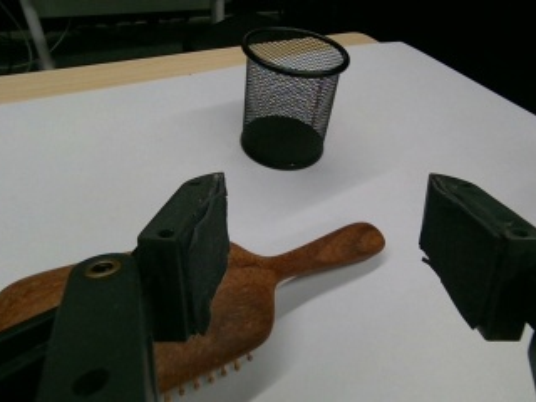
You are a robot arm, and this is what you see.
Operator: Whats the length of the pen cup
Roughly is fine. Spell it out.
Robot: Thirteen centimetres.
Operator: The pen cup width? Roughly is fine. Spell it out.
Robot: Seven centimetres.
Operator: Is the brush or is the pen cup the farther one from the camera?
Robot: The pen cup.
